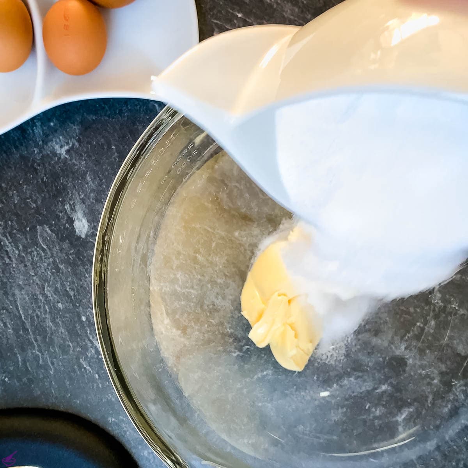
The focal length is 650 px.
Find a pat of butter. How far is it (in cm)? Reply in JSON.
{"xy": [279, 311], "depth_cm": 41.7}
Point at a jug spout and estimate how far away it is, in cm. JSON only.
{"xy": [229, 70], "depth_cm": 27.6}
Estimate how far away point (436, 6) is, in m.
0.24
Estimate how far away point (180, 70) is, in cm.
26.6
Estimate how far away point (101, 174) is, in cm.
45.5
